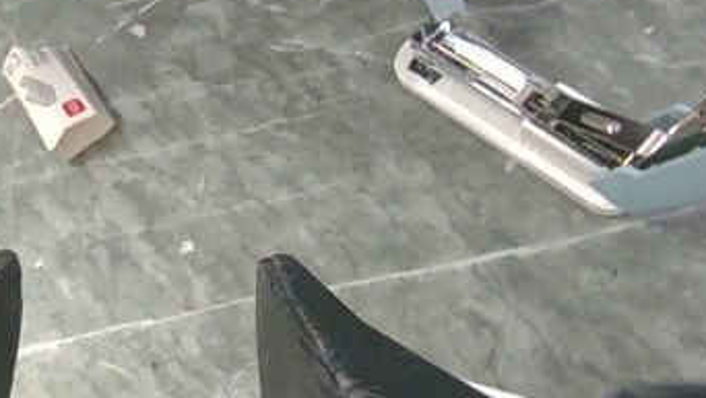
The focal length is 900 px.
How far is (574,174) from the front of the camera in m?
0.341

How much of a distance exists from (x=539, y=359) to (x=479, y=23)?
13.8 cm

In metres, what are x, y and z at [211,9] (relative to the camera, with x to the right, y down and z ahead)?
(-0.066, -0.088, 0.408)

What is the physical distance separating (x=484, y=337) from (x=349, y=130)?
0.098 meters

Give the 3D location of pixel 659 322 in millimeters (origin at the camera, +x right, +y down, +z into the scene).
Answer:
(101, 42, 334)

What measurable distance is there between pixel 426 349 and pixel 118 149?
0.159m

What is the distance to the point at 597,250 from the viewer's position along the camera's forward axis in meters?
0.345

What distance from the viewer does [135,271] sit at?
1.211 ft

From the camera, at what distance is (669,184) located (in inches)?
11.43

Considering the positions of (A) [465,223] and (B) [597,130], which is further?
(A) [465,223]

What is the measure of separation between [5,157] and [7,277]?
289 millimetres

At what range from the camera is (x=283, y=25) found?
39.8 centimetres

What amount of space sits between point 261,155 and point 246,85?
35mm

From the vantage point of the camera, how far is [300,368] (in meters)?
0.098

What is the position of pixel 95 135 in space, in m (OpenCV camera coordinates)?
(-0.115, -0.029, 0.389)

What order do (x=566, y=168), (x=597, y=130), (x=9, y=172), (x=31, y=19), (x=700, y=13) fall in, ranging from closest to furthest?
(x=597, y=130) → (x=566, y=168) → (x=700, y=13) → (x=9, y=172) → (x=31, y=19)

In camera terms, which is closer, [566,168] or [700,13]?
[566,168]

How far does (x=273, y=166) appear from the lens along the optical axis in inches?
14.81

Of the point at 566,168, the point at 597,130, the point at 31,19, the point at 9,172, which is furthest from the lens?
the point at 31,19

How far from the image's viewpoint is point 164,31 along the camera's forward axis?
0.408m

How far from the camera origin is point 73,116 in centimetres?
37.6

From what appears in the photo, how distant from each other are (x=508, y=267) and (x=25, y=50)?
8.96 inches

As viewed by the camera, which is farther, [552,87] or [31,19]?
[31,19]
